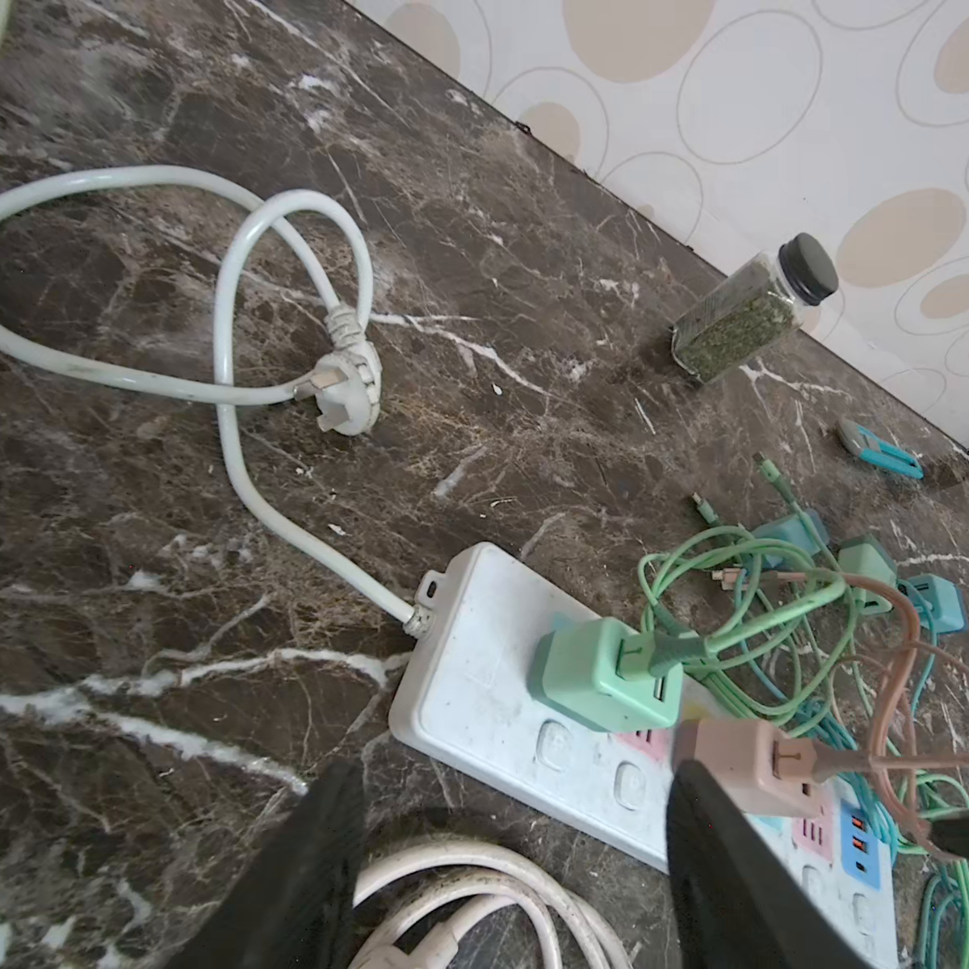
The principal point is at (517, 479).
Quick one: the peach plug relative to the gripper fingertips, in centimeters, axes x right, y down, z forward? (9.4, 5.0, 12.4)
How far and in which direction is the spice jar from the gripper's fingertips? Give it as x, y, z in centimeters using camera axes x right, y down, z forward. (16.0, -16.0, 26.6)
